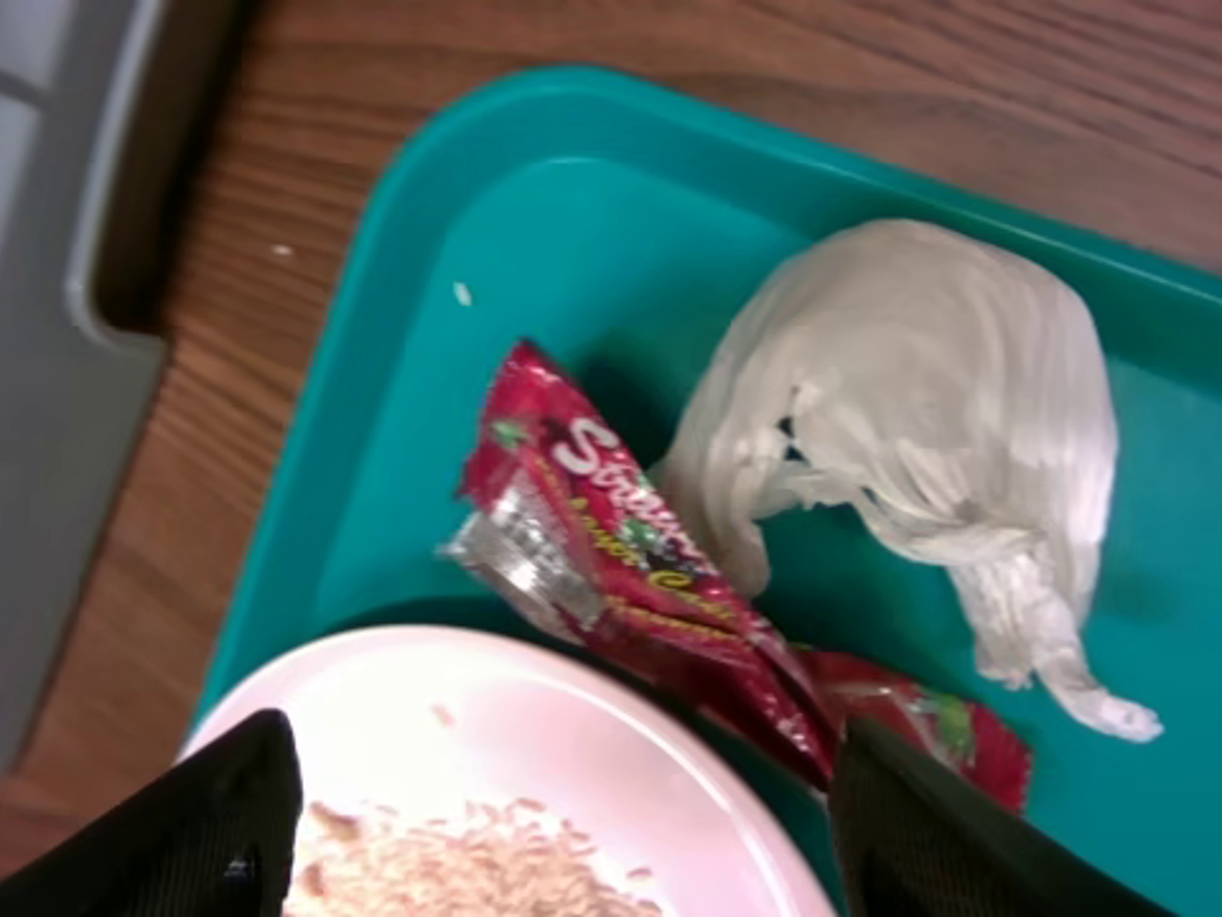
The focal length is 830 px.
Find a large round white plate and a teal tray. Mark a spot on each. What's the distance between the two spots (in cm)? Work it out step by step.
Large round white plate: at (446, 714), depth ~ 20.0 cm
Teal tray: at (599, 202), depth ~ 18.6 cm
Difference across the image ~ 12.5 cm
Depth difference = 20.0 - 18.6 = 1.4 cm
Distance = sqrt(difference across the image**2 + depth difference**2) = sqrt(12.5**2 + 1.4**2) = 12.6 cm
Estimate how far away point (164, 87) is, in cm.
19.7
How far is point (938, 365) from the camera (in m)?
0.138
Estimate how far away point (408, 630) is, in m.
0.187
